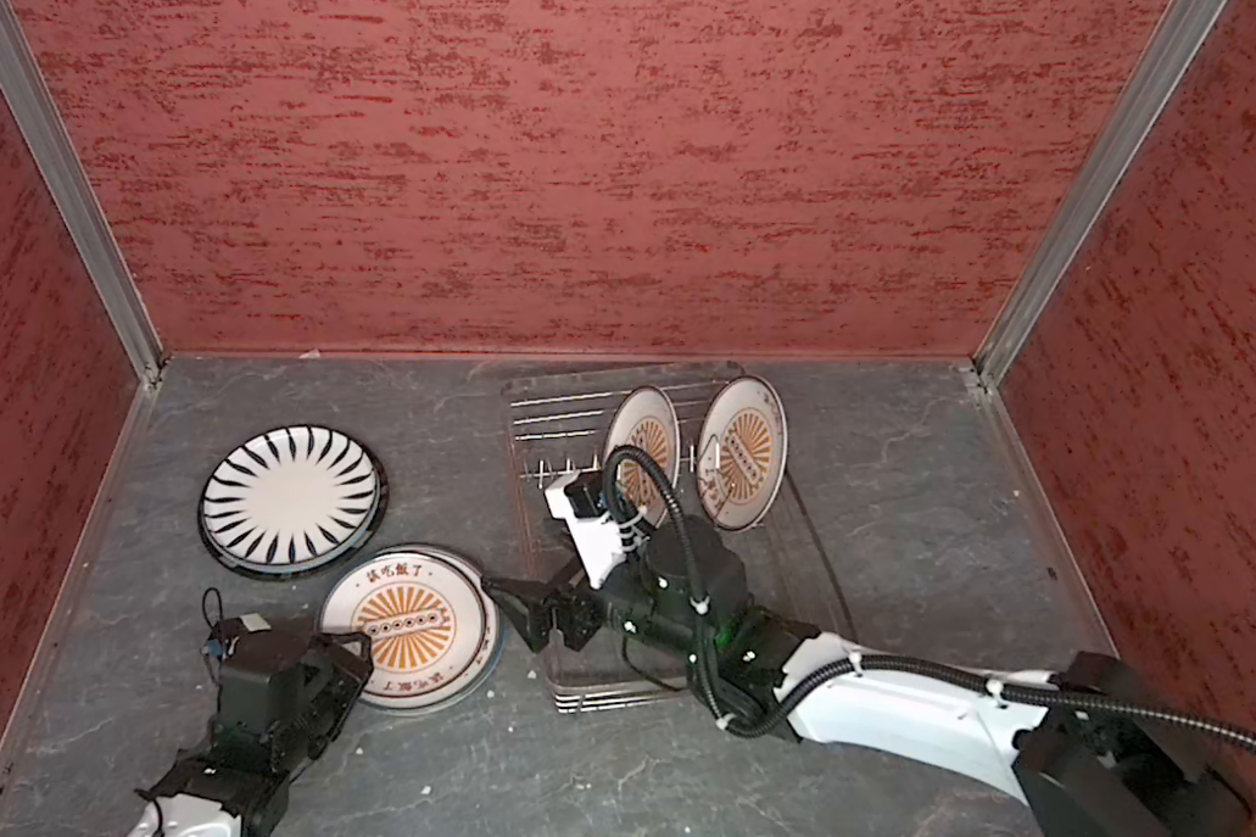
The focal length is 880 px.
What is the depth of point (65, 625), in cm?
101.8
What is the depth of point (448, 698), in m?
0.893
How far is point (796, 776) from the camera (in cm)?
87.6
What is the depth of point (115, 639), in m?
0.968
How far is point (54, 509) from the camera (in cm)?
104.4
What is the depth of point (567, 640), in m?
0.740
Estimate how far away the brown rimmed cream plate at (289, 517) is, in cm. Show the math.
Edge pixels: (194, 517), (384, 517)
Real size ≈ 22.3 cm
Apparent size = 384 - 194 = 190 px
Distance from the camera = focal length × real size / apparent size = 880 × 22.3 / 190 = 103.3 cm
